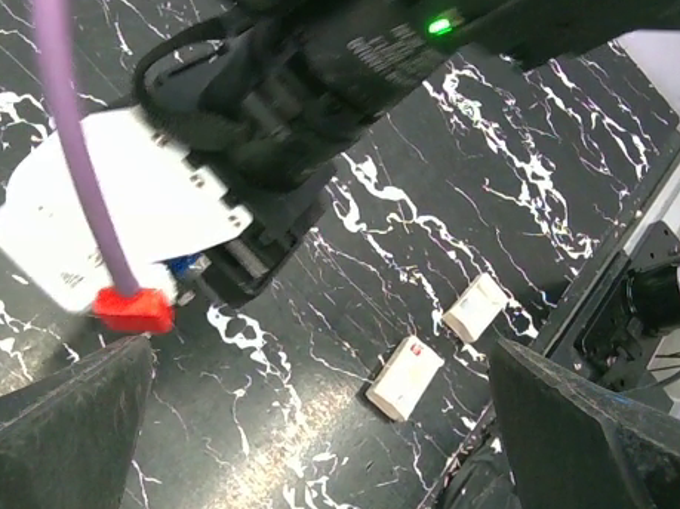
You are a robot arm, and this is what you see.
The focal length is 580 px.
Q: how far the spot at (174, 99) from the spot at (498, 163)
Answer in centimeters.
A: 38.3
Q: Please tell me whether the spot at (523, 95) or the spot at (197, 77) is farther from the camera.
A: spot at (523, 95)
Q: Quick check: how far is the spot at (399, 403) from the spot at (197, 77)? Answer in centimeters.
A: 26.1
